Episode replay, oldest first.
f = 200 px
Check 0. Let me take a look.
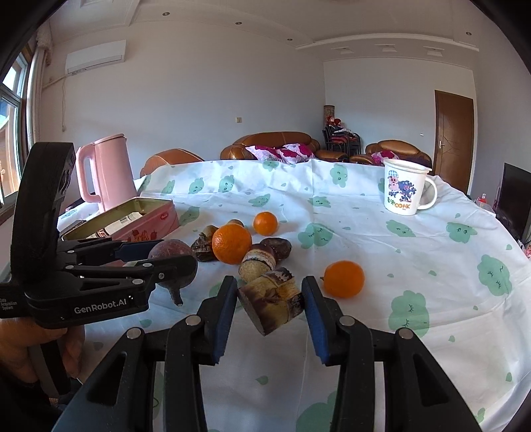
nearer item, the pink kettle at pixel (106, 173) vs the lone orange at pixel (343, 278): The lone orange
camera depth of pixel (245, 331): 151mm
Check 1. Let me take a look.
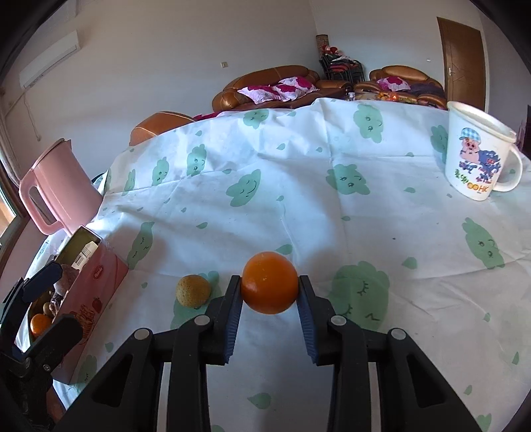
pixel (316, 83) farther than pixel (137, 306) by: 2491mm
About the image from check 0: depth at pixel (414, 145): 3046mm
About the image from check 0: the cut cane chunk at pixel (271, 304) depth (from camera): 101mm
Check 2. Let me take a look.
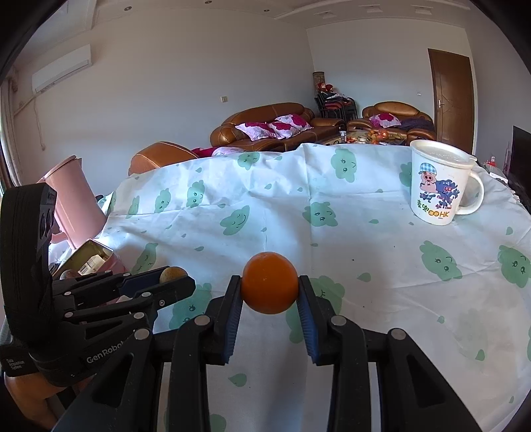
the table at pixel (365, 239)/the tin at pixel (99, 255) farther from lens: The tin
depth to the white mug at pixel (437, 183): 177mm
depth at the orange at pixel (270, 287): 104mm
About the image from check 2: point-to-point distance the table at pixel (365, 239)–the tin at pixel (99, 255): 435mm
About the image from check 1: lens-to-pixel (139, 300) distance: 161mm
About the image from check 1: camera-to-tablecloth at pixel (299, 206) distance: 192mm
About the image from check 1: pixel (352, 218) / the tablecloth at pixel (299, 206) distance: 52mm
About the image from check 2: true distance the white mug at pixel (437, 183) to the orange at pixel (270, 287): 232mm
